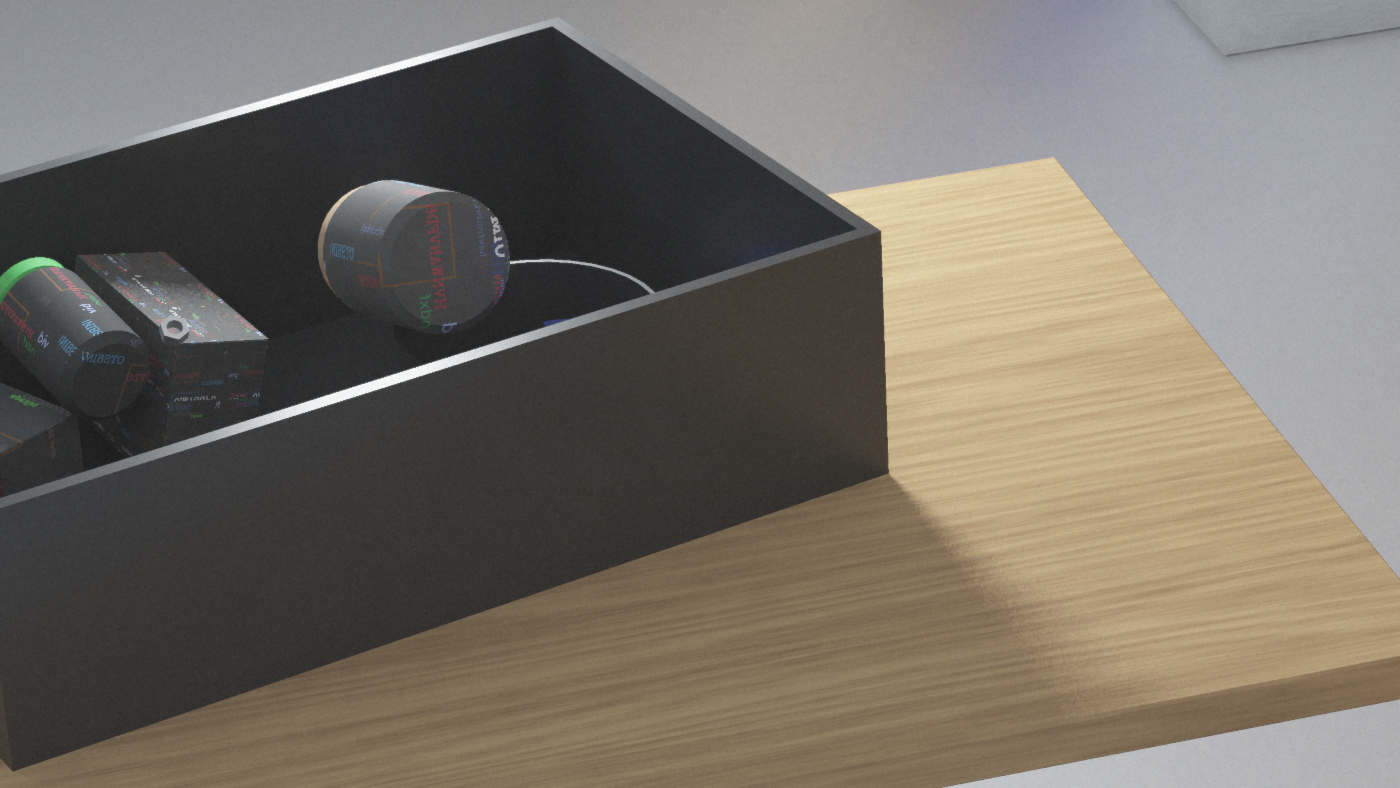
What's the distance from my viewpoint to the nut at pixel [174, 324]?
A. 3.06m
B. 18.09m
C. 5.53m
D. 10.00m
A.
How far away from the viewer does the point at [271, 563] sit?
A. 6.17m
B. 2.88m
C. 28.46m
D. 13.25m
B.
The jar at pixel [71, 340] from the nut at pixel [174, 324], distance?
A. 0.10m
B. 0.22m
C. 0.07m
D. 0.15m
C.
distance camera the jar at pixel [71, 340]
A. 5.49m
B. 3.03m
B.
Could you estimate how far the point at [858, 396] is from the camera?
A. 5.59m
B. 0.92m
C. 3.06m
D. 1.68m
C.
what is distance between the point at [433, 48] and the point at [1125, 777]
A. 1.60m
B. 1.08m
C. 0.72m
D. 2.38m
A.
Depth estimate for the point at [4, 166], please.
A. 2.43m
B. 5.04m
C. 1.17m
B.
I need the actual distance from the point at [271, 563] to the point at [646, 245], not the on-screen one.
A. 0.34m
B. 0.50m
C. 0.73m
B.
